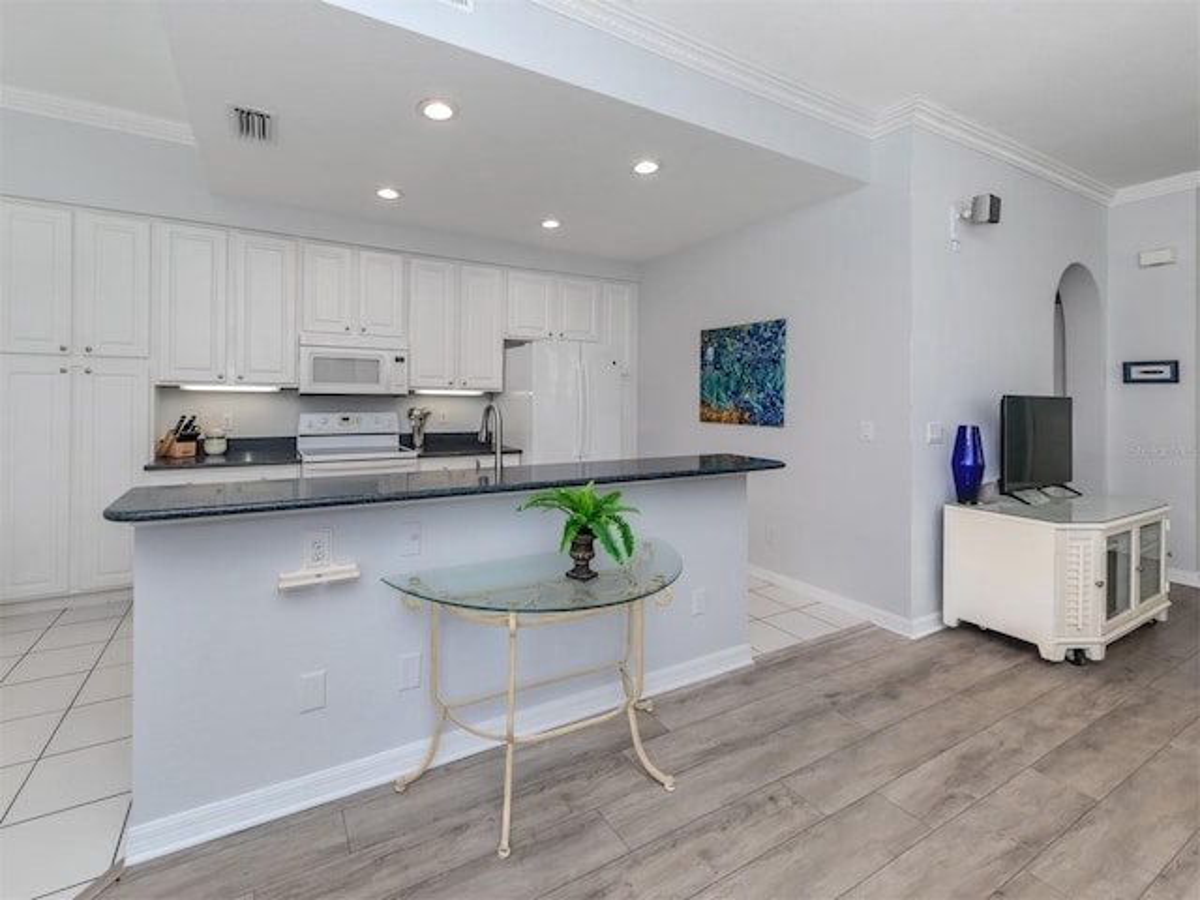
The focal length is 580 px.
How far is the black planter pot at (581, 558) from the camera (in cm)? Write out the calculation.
Edge pixels: (587, 529), (580, 582)
Actual size ≈ 17.7 cm
Apparent size = √((587 − 580)² + (582 − 529)²) = 53 px
Depth = focal length × actual size / apparent size = 580 × 17.7 / 53 = 193.7 cm
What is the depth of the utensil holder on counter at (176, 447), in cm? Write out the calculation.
Edge pixels: (155, 445), (197, 446)
Actual size ≈ 27.5 cm
Apparent size = √((197 − 155)² + (446 − 445)²) = 42 px
Depth = focal length × actual size / apparent size = 580 × 27.5 / 42 = 379.8 cm
